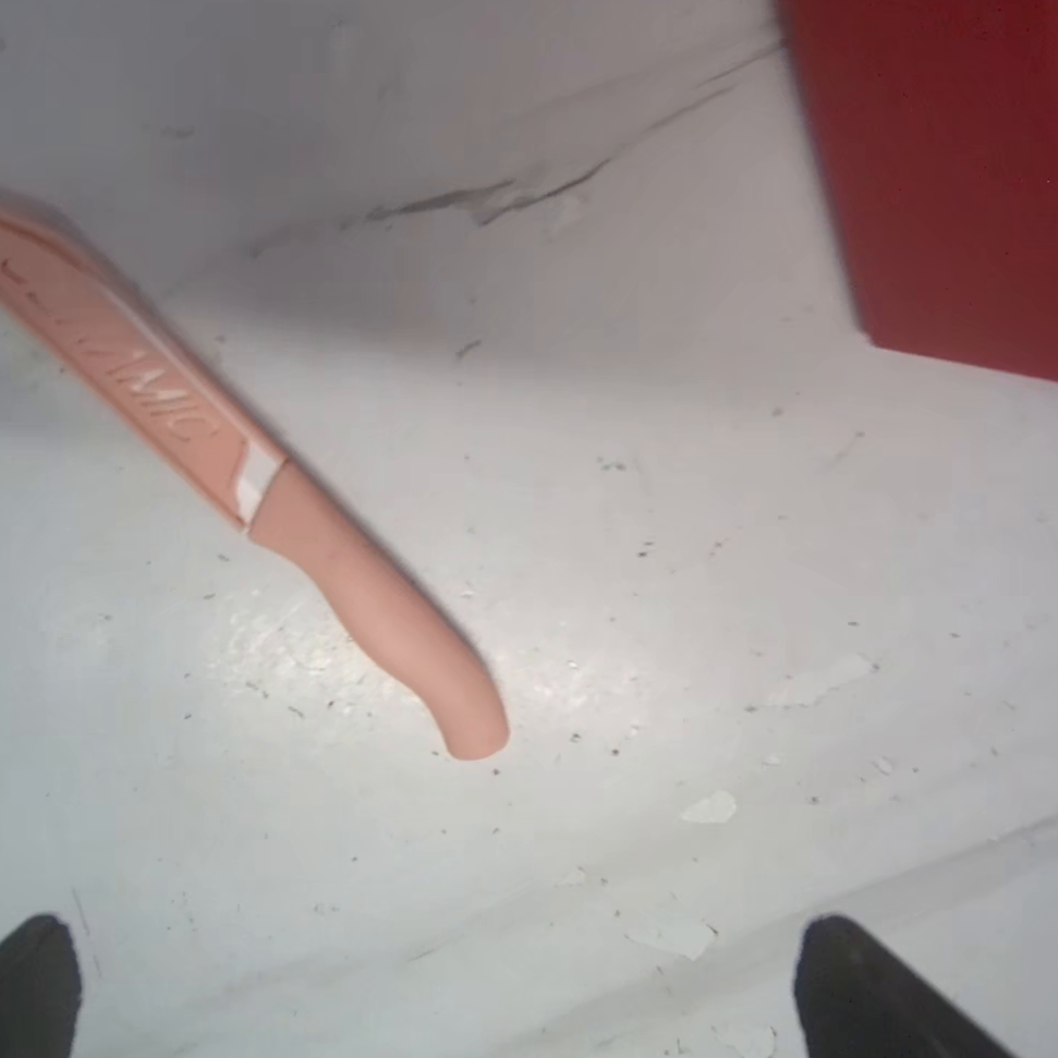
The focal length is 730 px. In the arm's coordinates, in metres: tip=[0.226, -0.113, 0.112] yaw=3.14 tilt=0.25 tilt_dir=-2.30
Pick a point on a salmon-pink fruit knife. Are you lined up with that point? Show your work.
Salmon-pink fruit knife: at (61, 291)
Where the gripper would land: (386, 645)
Offset right in the image ≈ -0.064 m
Offset up in the image ≈ 0.080 m
Image right, in the arm's axes = (cos(yaw), sin(yaw)) = (cos(3.14), sin(3.14)) = (-1.000, 0.002)
Image up, in the arm's axes = (-sin(yaw), cos(yaw)) = (-0.002, -1.000)
Move = offset right × image right + offset up × image up = -0.064 × (-1.000, 0.002) + 0.080 × (-0.002, -1.000) = (0.064, -0.080) m
New position = tip + move = (0.226, -0.113) + (0.064, -0.080) = (0.290, -0.193) m
Distance to move = √(0.064² + (-0.080)²) = 0.102 m
Lined up (within 0.02 m)? 0.102 ≥ 0.02, so no
